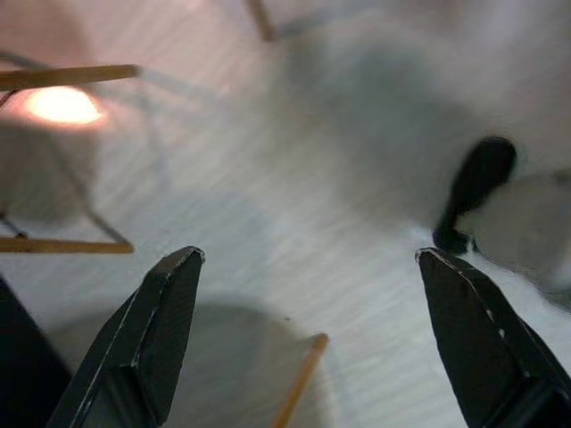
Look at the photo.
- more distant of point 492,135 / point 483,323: Point 492,135.
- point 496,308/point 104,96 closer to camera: Point 496,308.
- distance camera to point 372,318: 0.658m.
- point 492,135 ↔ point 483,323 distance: 0.566m.
